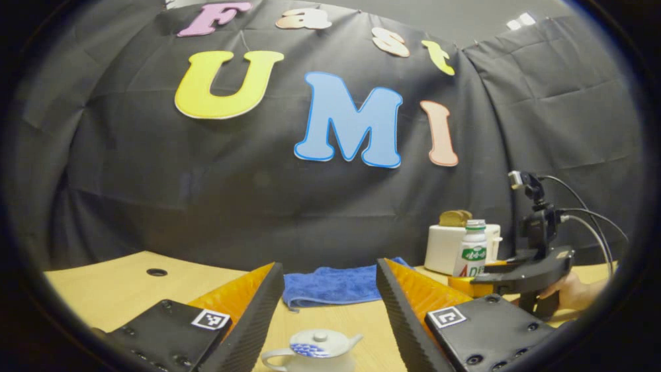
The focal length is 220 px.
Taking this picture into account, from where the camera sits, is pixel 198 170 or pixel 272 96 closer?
pixel 198 170

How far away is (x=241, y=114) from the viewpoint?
1.762 feet

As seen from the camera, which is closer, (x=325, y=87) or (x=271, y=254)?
(x=271, y=254)

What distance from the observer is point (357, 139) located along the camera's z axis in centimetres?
63.0

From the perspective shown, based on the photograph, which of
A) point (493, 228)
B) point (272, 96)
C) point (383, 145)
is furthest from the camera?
point (383, 145)

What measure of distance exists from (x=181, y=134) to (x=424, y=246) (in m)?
0.878

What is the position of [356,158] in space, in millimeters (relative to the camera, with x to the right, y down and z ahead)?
(76, -92, 626)

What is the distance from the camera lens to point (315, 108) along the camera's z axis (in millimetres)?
598

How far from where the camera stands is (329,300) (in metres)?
0.387

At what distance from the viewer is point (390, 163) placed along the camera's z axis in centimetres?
65.7

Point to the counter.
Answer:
(120,287)

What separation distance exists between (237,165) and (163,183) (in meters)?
0.239

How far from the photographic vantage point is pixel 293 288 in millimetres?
403

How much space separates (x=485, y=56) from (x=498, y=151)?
682 millimetres

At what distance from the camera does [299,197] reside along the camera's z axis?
1.890ft

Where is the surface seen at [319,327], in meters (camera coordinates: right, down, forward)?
(-0.018, 0.282, 0.295)

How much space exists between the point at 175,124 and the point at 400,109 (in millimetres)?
746

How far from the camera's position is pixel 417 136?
0.699 metres
